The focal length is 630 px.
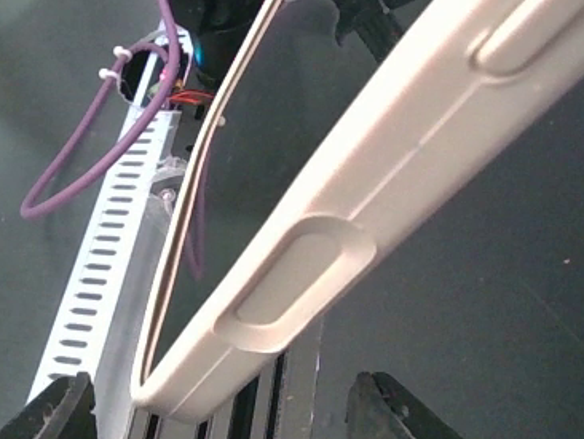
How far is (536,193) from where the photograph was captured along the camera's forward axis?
1.365ft

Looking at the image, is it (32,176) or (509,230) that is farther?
(32,176)

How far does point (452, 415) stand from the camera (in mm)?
347

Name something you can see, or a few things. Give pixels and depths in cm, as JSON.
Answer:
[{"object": "phone case", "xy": [466, 109], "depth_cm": 5.6}]

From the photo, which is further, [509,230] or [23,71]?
[23,71]

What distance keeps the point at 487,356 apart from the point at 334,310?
87mm

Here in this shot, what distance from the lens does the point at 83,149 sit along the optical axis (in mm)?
477

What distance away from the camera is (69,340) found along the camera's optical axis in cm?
38.8

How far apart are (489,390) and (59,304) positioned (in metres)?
0.265

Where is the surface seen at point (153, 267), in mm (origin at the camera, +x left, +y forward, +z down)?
(92, 411, 32)

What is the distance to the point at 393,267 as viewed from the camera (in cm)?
39.7

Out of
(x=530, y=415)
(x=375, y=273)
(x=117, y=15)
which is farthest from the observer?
(x=117, y=15)

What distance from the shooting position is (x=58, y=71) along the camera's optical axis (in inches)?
20.88

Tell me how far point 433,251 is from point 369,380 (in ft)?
1.046

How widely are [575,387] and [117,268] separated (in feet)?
0.908

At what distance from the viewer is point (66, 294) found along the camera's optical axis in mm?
406

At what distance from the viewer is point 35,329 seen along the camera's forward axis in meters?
0.395

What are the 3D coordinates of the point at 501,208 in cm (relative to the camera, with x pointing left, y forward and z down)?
(-13.0, 41.3, -0.8)
